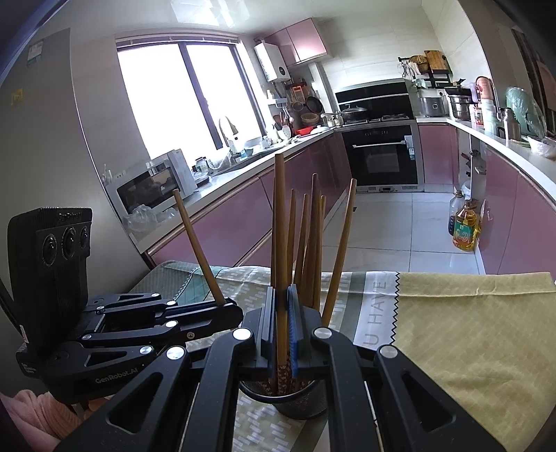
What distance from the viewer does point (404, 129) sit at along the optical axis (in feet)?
5.226

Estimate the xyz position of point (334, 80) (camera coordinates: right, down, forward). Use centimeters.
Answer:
(68.4, -198.2, 203.0)

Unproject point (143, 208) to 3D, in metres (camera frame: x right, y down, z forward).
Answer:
(-0.485, -0.117, 0.646)

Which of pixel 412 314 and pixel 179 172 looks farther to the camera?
pixel 179 172

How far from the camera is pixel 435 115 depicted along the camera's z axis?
1.405 metres

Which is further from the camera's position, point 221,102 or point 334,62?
point 334,62

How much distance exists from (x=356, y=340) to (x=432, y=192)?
2251 millimetres

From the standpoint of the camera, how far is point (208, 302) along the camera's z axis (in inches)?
5.59

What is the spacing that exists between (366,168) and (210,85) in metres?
1.804

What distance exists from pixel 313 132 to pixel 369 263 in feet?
4.791

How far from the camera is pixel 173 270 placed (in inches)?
20.50

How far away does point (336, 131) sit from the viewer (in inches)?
78.27

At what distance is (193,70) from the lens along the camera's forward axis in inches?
52.31

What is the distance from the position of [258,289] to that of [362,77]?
2.699 meters

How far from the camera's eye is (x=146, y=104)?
3.519ft

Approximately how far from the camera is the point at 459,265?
99.6 centimetres

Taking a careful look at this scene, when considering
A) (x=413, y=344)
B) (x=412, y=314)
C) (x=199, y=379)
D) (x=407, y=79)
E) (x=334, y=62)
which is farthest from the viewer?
(x=334, y=62)

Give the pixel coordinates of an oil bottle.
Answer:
(466, 226)
